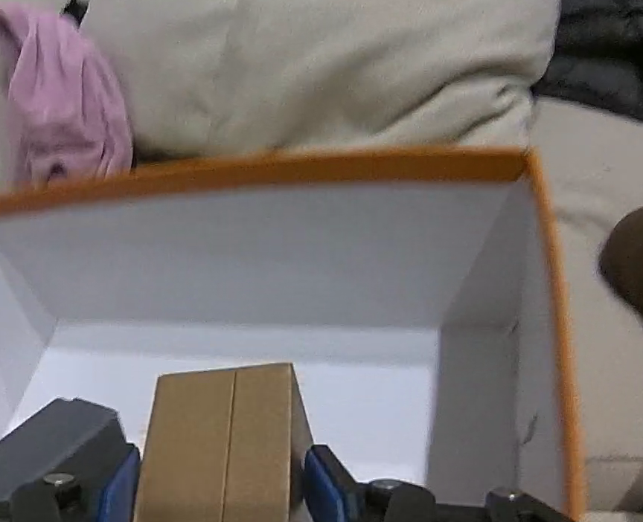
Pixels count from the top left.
If I'm looking through this camera, how far away is the spot at pixel (421,308)? Estimated at 275 mm.
How far apart, point to point, are the spot at pixel (117,6) and the spot at pixel (526,237)? About 404 mm, straight-line.
Find the tan cardboard box and give the pixel. (227,464)
